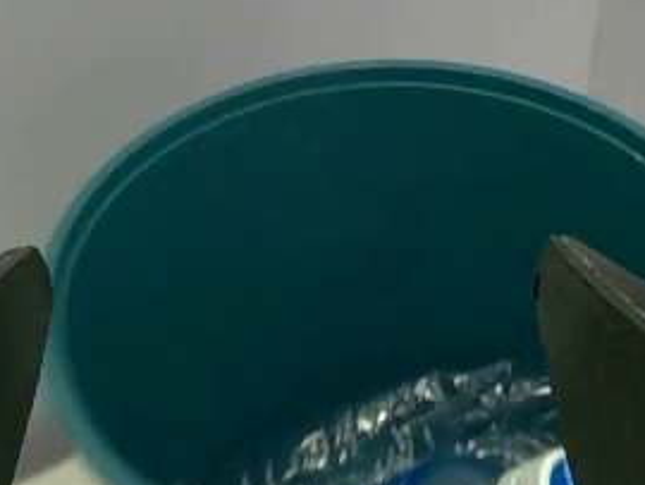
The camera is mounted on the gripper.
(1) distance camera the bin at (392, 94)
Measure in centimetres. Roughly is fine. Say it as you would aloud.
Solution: Forty-one centimetres
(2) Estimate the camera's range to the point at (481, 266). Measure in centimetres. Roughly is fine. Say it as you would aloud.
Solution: Forty-four centimetres
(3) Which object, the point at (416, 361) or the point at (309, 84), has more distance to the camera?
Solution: The point at (416, 361)
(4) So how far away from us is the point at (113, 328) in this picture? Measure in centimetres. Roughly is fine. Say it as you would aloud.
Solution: Thirty-six centimetres
